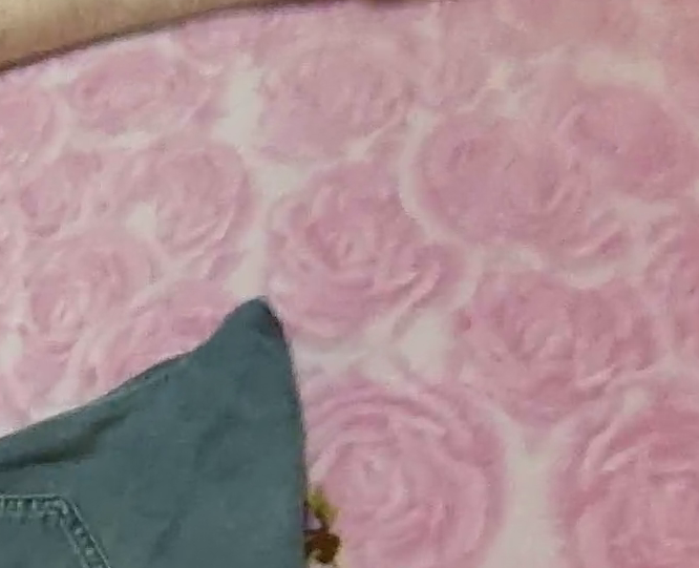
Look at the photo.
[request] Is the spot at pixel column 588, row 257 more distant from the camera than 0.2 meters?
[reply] yes
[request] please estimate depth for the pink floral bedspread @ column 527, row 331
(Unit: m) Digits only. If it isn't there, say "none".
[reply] 0.436
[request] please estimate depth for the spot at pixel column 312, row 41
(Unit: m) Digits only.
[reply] 0.625
